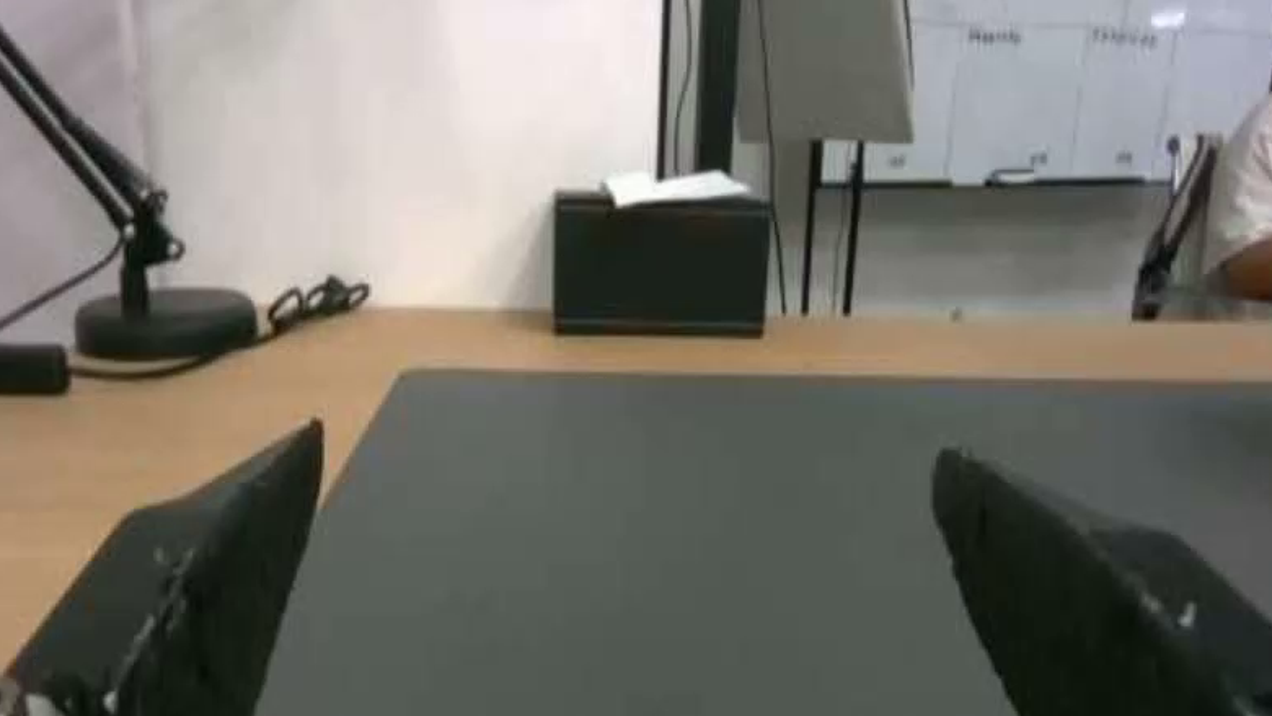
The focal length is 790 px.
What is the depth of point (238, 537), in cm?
10.3
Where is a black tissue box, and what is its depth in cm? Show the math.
Position in the image: (648, 268)
Edge pixels: (555, 263), (767, 265)
Apparent size = √((767 - 555)² + (265 - 263)²) = 212 px
Actual size ≈ 19.9 cm
Depth = focal length · actual size / apparent size = 790 · 19.9 / 212 = 74.2 cm
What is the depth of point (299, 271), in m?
0.859
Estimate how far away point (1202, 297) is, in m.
1.935
